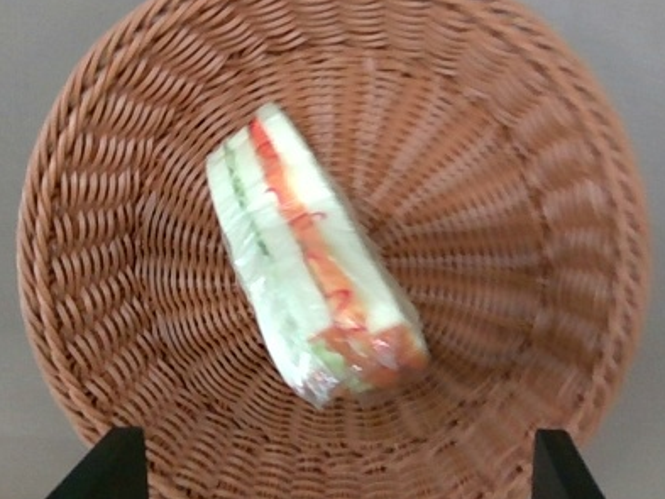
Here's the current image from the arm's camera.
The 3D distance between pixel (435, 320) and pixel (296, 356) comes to 13.1 cm.
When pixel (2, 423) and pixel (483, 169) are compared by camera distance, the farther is pixel (2, 423).
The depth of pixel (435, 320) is 34.4 cm.
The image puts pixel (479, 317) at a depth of 34.4 cm.
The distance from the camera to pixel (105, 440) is 14.4 cm.
